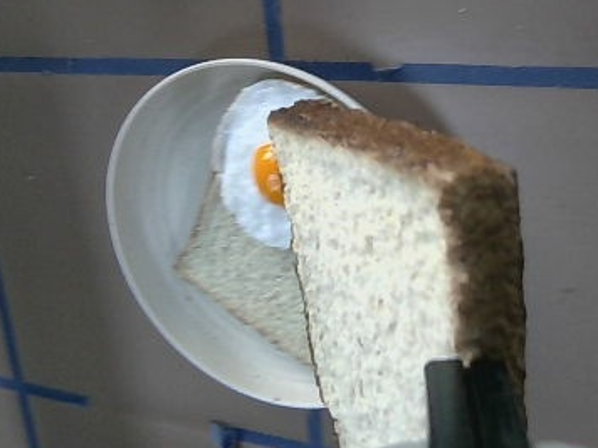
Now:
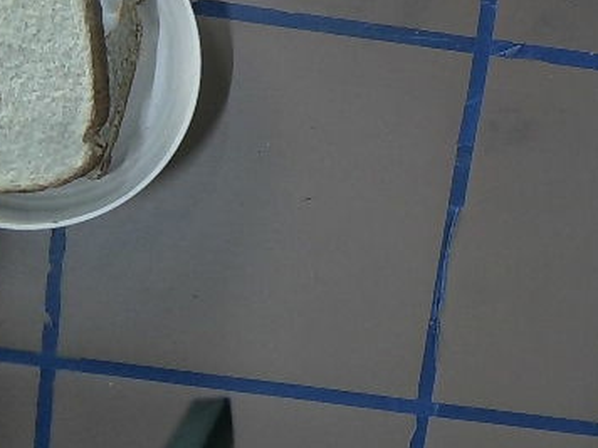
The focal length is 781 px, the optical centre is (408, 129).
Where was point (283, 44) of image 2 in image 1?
[509, 109]
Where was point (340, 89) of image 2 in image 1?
[589, 158]
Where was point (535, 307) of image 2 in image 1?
out of view
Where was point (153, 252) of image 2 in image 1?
hidden
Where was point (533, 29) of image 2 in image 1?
out of view
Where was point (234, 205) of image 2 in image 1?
hidden
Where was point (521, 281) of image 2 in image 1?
out of view
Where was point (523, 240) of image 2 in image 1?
out of view
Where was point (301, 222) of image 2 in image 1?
[562, 319]
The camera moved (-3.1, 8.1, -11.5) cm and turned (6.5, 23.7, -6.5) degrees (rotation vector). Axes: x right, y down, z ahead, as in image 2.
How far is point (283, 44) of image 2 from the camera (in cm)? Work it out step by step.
Same point in image 1: (509, 109)
Lens distortion: small
With the camera's turn undone = (509, 109) rotated by (-6.5, -23.7, 6.5) degrees = (176, 193)
Parallax in y = 193 − 44 = 149 px
Pixels from centre = 193 − 129 = 64 px
Depth = (focal length × move down − pixels from centre × move ahead) / parallax = (781 × 8.1 − 64 × (-11.5)) / 149 = (6326.1 − (-736)) / 149 = 7062.1 / 149 = 47.4 cm
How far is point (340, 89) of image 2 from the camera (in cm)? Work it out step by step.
Same point in image 1: (589, 158)
Lens distortion: small
With the camera's turn undone = (589, 158) rotated by (-6.5, -23.7, 6.5) degrees = (252, 250)
Parallax in y = 250 − 89 = 161 px
Pixels from centre = 250 − 129 = 121 px
Depth = (focal length × move down − pixels from centre × move ahead) / parallax = (781 × 8.1 − 121 × (-11.5)) / 161 = (6326.1 − (-1391.5)) / 161 = 7717.6 / 161 = 47.9 cm
